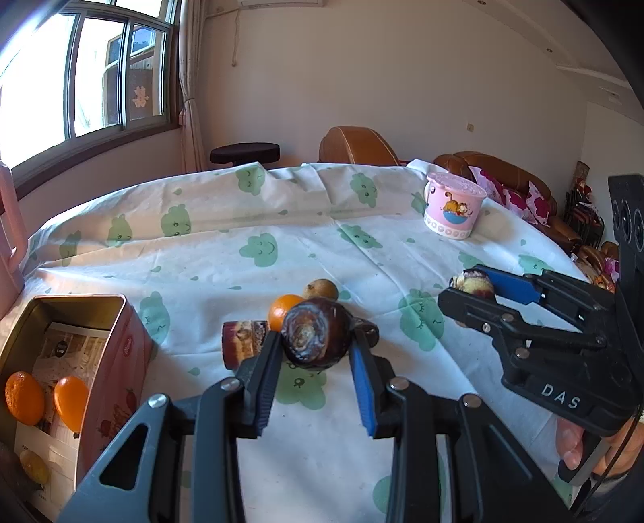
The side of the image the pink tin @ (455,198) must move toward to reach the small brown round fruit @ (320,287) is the left.
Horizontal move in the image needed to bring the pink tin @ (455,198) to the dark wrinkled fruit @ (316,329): left.
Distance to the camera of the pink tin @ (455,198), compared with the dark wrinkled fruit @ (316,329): farther.
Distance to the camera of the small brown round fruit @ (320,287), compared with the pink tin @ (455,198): closer.
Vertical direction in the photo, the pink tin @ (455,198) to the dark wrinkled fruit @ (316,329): down.
